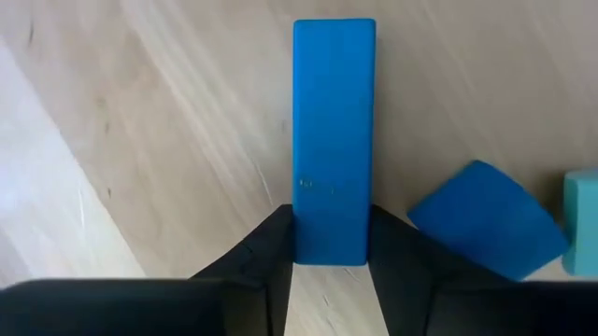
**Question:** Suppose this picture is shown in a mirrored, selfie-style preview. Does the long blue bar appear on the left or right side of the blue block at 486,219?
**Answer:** right

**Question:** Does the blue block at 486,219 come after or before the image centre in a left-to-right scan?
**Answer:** after

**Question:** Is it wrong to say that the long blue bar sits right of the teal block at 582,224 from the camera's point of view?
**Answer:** yes

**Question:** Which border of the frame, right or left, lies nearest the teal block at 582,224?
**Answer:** right

